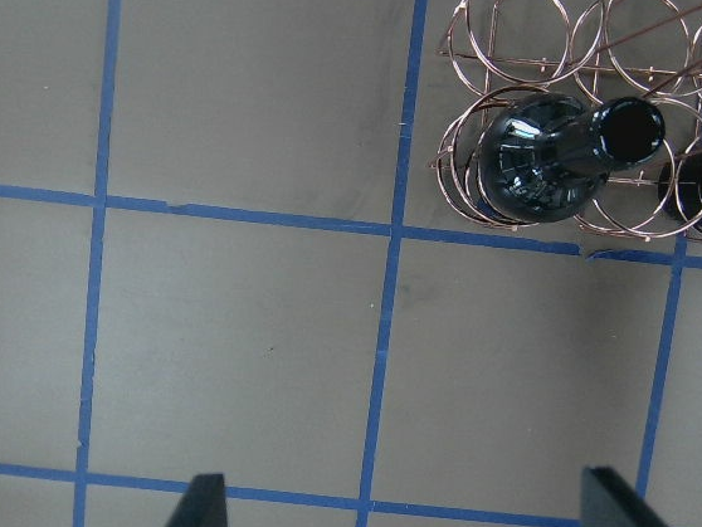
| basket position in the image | (505, 43) |
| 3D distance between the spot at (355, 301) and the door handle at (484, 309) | Not in frame |
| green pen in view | No |
